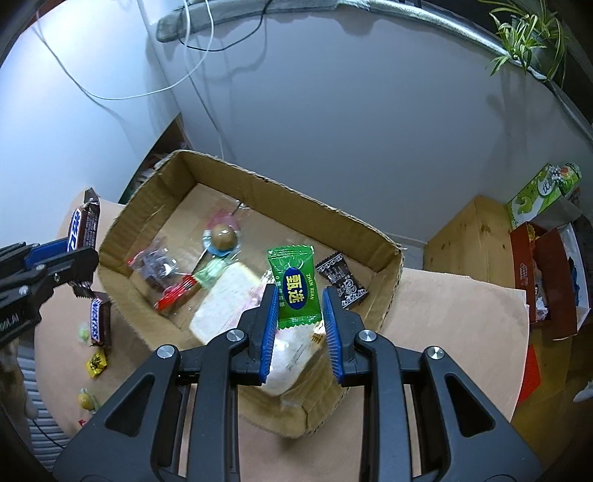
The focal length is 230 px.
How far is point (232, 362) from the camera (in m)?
0.07
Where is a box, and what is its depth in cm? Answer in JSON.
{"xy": [194, 184], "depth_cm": 26.7}
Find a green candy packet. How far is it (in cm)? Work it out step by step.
Pixel: (293, 268)
Edge pixels: (289, 245), (301, 324)
Span in the image = sqrt((301 - 289)**2 + (324 - 245)**2) = 80 px
Physical span ~ 4.3 cm
Distance from the camera = focal length * physical span / span in the image = 230 * 4.3 / 80 = 12.4 cm
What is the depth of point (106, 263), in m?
0.18
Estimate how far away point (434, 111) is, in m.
0.39
